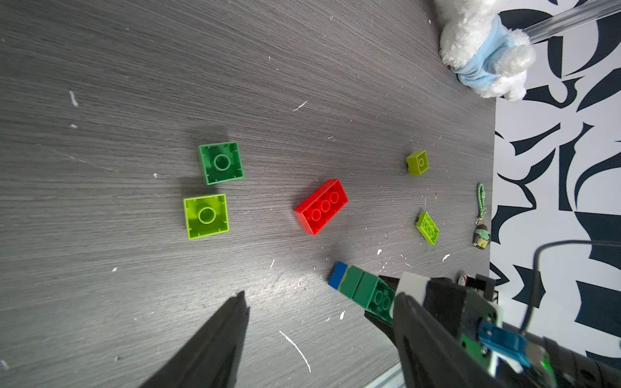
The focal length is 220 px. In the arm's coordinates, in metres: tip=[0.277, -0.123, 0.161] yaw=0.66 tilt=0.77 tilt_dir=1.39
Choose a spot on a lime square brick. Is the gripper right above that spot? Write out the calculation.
Lime square brick: pixel (205, 216)
Going straight down, the gripper lands at: (229, 243)
Offset right in the image ≈ -0.024 m
Offset up in the image ≈ 0.029 m
Image right, in the arm's axes = (cos(yaw), sin(yaw)) = (cos(0.66), sin(0.66)) = (0.790, 0.613)
Image up, in the arm's axes = (-sin(yaw), cos(yaw)) = (-0.613, 0.790)
Move = offset right · image right + offset up · image up = -0.024 · (0.790, 0.613) + 0.029 · (-0.613, 0.790) = (-0.037, 0.008) m
Goal = tip + move = (0.277, -0.123) + (-0.037, 0.008) = (0.240, -0.115) m
Distance to move = √((-0.037)² + 0.008²) = 0.038 m
Lined up (within 0.02 m)? 0.038 ≥ 0.02, so no
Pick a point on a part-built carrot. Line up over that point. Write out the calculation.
Part-built carrot: pixel (361, 288)
Going straight down, the gripper lands at: (229, 243)
Offset right in the image ≈ 0.124 m
Offset up in the image ≈ -0.053 m
Image right, in the arm's axes = (cos(yaw), sin(yaw)) = (cos(0.66), sin(0.66)) = (0.790, 0.613)
Image up, in the arm's axes = (-sin(yaw), cos(yaw)) = (-0.613, 0.790)
Move = offset right · image right + offset up · image up = 0.124 · (0.790, 0.613) + (-0.053) · (-0.613, 0.790) = (0.130, 0.034) m
Goal = tip + move = (0.277, -0.123) + (0.130, 0.034) = (0.407, -0.089) m
Distance to move = √(0.130² + 0.034²) = 0.134 m
Lined up before moving (within 0.02 m)? 0.134 ≥ 0.02, so no
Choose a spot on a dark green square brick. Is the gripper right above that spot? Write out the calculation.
Dark green square brick: pixel (221, 162)
Going straight down, the gripper lands at: (229, 243)
Offset right in the image ≈ -0.012 m
Offset up in the image ≈ 0.073 m
Image right, in the arm's axes = (cos(yaw), sin(yaw)) = (cos(0.66), sin(0.66)) = (0.790, 0.613)
Image up, in the arm's axes = (-sin(yaw), cos(yaw)) = (-0.613, 0.790)
Move = offset right · image right + offset up · image up = -0.012 · (0.790, 0.613) + 0.073 · (-0.613, 0.790) = (-0.054, 0.050) m
Goal = tip + move = (0.277, -0.123) + (-0.054, 0.050) = (0.223, -0.073) m
Distance to move = √((-0.054)² + 0.050²) = 0.074 m
Lined up (within 0.02 m)? 0.074 ≥ 0.02, so no
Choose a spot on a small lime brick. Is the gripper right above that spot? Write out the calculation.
Small lime brick: pixel (417, 162)
Going straight down, the gripper lands at: (229, 243)
Offset right in the image ≈ 0.298 m
Offset up in the image ≈ 0.092 m
Image right, in the arm's axes = (cos(yaw), sin(yaw)) = (cos(0.66), sin(0.66)) = (0.790, 0.613)
Image up, in the arm's axes = (-sin(yaw), cos(yaw)) = (-0.613, 0.790)
Move = offset right · image right + offset up · image up = 0.298 · (0.790, 0.613) + 0.092 · (-0.613, 0.790) = (0.179, 0.255) m
Goal = tip + move = (0.277, -0.123) + (0.179, 0.255) = (0.456, 0.132) m
Distance to move = √(0.179² + 0.255²) = 0.312 m
Lined up (within 0.02 m)? 0.312 ≥ 0.02, so no
